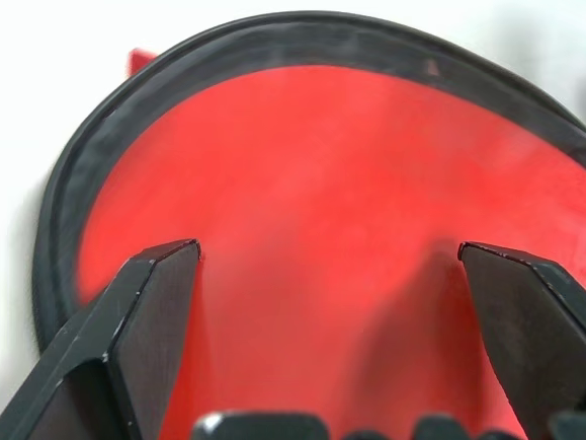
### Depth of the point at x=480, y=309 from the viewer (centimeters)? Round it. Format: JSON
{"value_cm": 9}

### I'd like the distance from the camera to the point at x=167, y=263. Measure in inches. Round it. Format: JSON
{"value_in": 3}

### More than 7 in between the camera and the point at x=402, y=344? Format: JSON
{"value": false}

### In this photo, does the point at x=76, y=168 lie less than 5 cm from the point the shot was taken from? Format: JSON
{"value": false}

